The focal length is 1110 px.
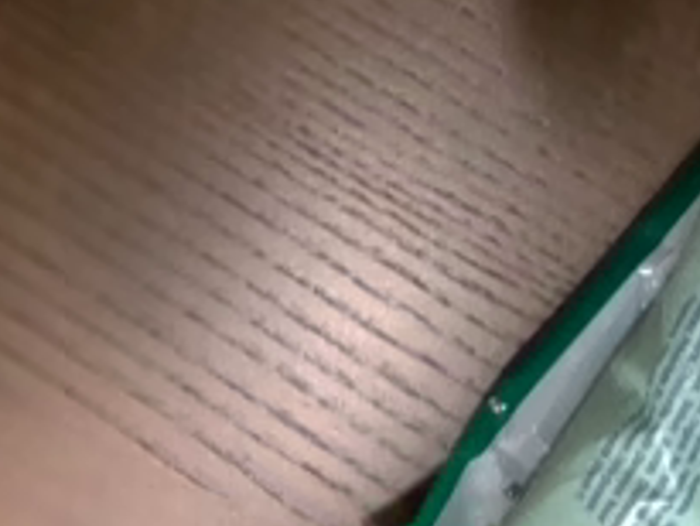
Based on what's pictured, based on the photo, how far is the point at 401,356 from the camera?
0.21m

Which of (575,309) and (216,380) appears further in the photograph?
(216,380)

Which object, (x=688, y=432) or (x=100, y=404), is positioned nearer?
(x=688, y=432)

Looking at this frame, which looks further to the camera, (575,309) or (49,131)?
(49,131)

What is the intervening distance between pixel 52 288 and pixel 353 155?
0.07m

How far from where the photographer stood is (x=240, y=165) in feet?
0.68

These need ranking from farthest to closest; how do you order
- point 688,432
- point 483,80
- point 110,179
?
point 110,179 > point 483,80 > point 688,432

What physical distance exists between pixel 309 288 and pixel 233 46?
0.05m

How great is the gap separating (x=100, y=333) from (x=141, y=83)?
51 millimetres

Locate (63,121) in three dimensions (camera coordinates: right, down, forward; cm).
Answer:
(-5.2, -2.6, 21.5)

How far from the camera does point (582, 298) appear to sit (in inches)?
7.73

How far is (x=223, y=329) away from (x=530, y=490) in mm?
70

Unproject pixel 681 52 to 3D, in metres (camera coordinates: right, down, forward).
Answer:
(0.056, -0.035, 0.180)

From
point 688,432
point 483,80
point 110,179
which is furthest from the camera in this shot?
point 110,179

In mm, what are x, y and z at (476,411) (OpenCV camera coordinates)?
(24, 28, 208)

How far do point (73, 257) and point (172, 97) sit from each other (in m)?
0.04

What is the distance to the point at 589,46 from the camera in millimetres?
184

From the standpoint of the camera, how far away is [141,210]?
21.6 centimetres

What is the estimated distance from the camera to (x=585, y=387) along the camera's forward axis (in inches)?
7.39

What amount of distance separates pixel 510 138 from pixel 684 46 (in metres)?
0.03

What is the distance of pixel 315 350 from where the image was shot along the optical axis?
0.21 m

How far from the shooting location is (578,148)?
19.0 centimetres

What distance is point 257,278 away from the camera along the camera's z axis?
0.701ft
